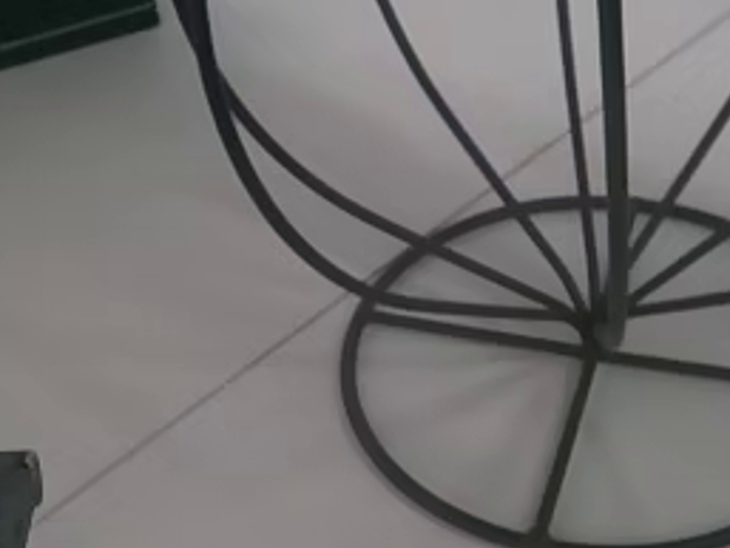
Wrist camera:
What distance is the surface at [100, 347] from the camera at in millimetres? A rough figure will do. -> 293 mm
Estimate how far from the lens the surface at [558, 137] is. Report lengths in millimetres. A rough figure will do. -> 344 mm
Need depth of the surface at [129, 424] from the camera. Report lengths in millimetres. A rough figure will do. -> 271 mm
Depth of the surface at [509, 413] from the viewer in millimetres? A rough figure will do. -> 261 mm
Does the surface at [711, 353] fall at a range of less than 200 mm from the camera? True or false? -> false
What is the distance between the surface at [129, 424] and the surface at [63, 21], measured point to point in millimetres? A rough figure will do. -> 201 mm
What's the depth of the surface at [63, 21] in this frame in millimetres? A rough figure will do. -> 416 mm
